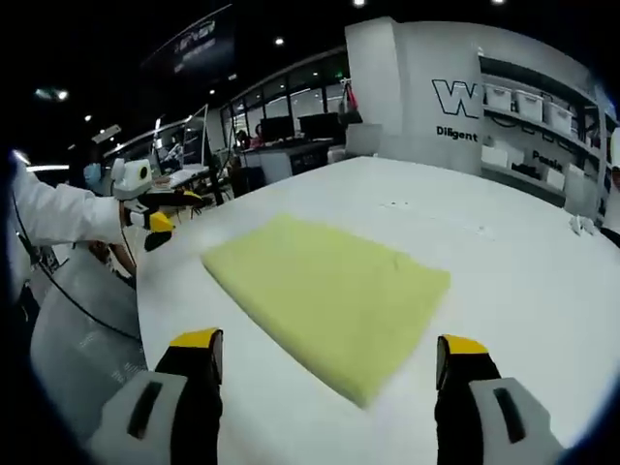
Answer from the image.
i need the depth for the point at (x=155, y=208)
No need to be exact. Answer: 26 centimetres
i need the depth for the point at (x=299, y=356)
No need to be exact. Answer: 19 centimetres
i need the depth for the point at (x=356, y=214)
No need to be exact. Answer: 45 centimetres
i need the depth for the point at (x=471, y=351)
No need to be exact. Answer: 7 centimetres
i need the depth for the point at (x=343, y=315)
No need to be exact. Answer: 22 centimetres
